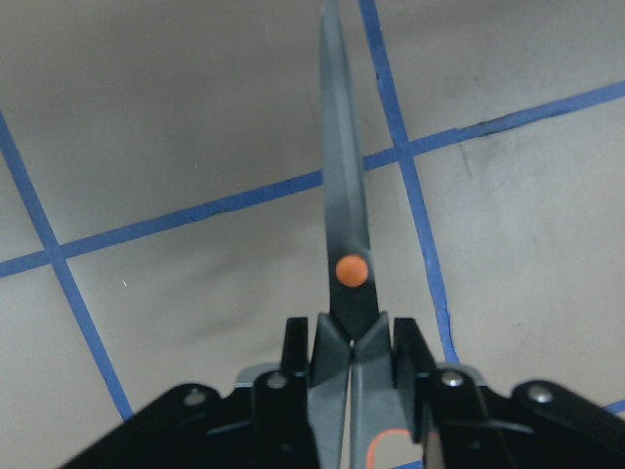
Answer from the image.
Q1. What's the distance to the surface at (237, 208) from the camera position?
A1. 30.1 cm

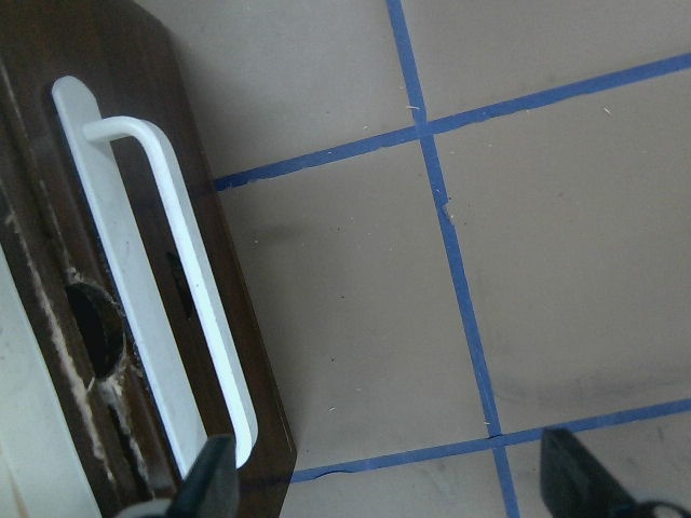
Q2. What's the distance to the surface at (235, 245) from the camera position?
A2. 38.0 cm

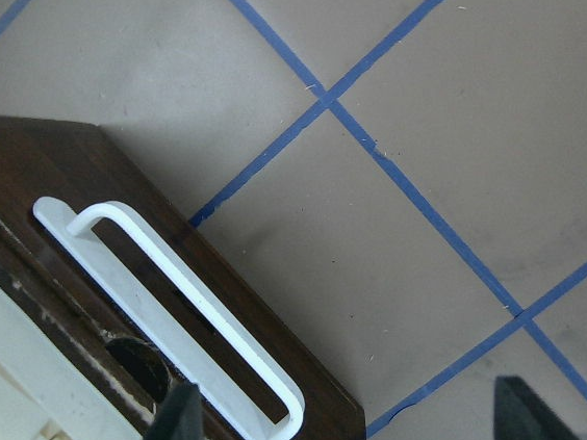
Q3. What's the distance to the surface at (388, 231) from the camera position?
A3. 40.0 cm

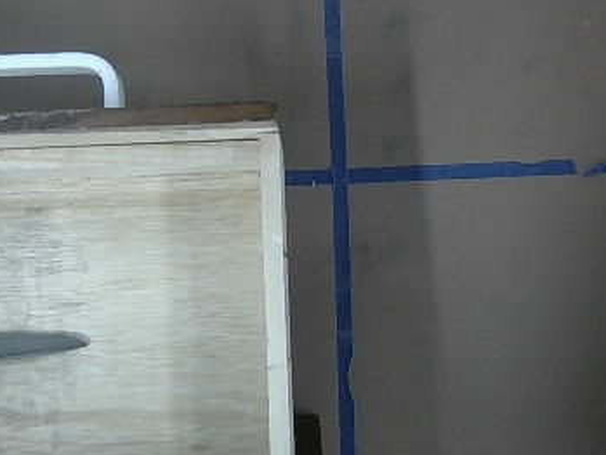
Q4. What's the distance to the surface at (346, 264) from the camera position?
A4. 52.1 cm

